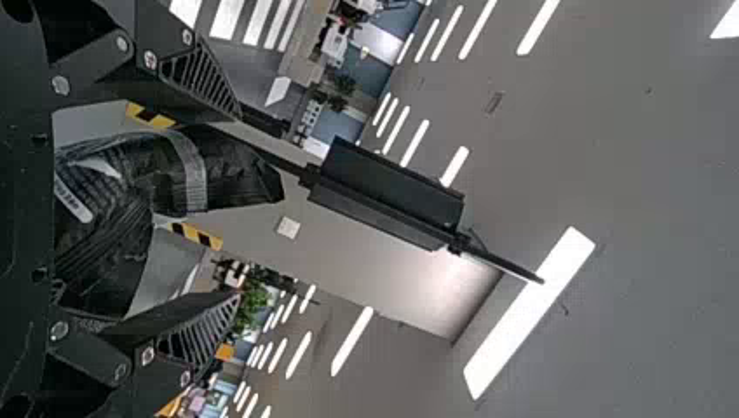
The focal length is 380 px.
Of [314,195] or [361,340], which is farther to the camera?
[361,340]

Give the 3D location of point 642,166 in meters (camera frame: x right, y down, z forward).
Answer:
(1.442, -0.217, 1.984)

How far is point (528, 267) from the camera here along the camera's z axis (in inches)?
98.15

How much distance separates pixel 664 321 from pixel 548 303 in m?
0.668

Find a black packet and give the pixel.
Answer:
[230, 175]

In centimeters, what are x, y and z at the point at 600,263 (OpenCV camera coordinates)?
(120.7, 29.9, 196.8)

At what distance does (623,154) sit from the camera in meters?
2.143

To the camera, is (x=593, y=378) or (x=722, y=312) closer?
(x=722, y=312)

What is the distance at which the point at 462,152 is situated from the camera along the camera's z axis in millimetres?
4371

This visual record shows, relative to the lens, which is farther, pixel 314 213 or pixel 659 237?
pixel 314 213

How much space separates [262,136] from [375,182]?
3.509 ft

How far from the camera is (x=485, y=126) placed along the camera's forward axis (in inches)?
161.32

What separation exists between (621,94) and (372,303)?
2139 millimetres

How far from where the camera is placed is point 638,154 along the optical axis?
80.32 inches

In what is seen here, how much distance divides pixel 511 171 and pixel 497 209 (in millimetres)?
353

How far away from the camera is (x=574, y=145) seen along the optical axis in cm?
257.1

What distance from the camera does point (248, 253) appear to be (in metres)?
2.522

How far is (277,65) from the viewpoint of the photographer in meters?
5.969
